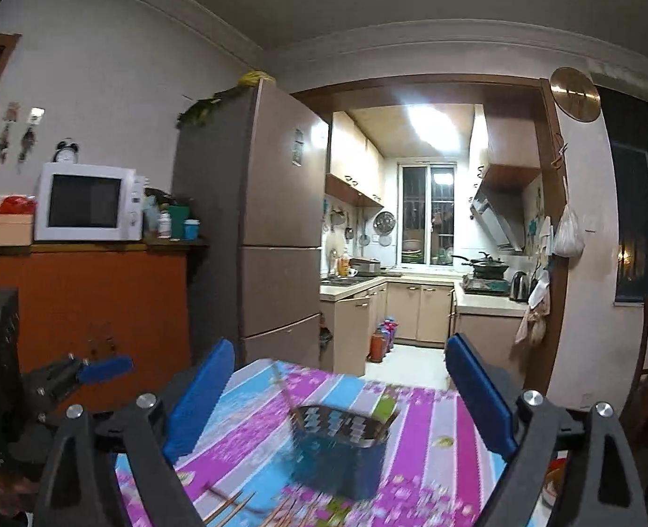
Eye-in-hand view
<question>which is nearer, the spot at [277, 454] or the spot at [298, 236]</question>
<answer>The spot at [277, 454].</answer>
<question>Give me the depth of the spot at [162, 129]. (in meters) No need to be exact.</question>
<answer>1.2 metres.</answer>
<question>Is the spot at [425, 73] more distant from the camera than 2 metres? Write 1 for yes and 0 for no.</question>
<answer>0</answer>
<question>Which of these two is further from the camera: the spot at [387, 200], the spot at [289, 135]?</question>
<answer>The spot at [387, 200].</answer>
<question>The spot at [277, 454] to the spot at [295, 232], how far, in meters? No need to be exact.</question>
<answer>1.0 metres.</answer>
